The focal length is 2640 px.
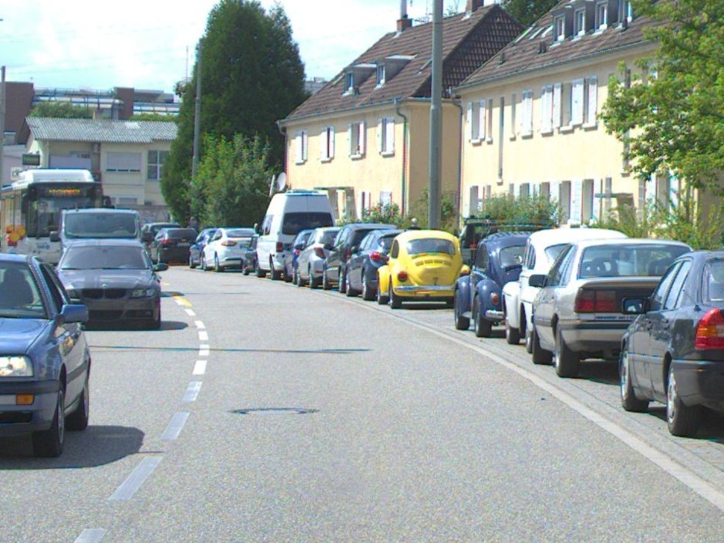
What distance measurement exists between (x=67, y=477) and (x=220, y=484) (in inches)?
41.9

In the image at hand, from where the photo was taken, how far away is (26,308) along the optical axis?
18807mm

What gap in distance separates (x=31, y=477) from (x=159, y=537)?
10.8 feet

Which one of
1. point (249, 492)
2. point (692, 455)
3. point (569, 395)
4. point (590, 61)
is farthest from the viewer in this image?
point (590, 61)

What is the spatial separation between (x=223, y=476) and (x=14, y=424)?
87.1 inches

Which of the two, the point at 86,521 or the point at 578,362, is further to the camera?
the point at 578,362

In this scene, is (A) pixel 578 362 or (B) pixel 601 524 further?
(A) pixel 578 362

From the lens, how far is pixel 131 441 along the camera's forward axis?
744 inches

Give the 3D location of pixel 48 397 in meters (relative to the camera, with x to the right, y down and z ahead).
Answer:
(-2.11, 0.84, 17.89)

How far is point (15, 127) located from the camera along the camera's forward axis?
64916mm

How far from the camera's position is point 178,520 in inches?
546

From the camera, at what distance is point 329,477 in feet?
53.2

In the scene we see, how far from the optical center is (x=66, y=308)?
61.8 feet

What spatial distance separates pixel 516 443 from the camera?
1865cm

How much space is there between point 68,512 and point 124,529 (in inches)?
35.7

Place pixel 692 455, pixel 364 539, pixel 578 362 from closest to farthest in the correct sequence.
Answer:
pixel 364 539, pixel 692 455, pixel 578 362

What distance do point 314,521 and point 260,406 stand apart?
28.2 feet

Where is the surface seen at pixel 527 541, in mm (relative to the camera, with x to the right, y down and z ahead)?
(809, 1316, 12970)

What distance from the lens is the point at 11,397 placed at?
17.8 metres

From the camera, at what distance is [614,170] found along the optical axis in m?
76.6

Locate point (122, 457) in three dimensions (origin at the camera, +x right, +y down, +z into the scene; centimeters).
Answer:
(-158, 122, 1749)

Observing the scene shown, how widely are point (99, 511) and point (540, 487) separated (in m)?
2.81
